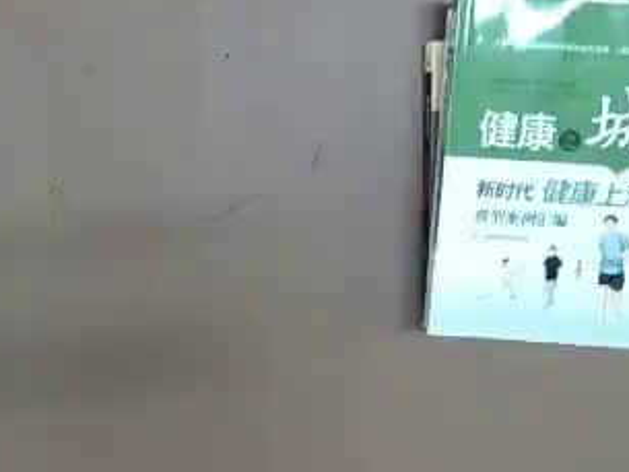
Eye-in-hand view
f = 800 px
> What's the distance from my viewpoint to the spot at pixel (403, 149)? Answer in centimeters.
59.4 centimeters
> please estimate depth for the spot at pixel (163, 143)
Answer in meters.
0.582 meters
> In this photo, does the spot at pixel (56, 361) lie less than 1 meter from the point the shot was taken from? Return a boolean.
true
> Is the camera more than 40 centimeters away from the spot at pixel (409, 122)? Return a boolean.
true
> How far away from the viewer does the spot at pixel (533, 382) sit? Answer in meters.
0.624 meters
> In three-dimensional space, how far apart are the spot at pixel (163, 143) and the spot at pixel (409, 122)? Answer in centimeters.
18.0 centimeters
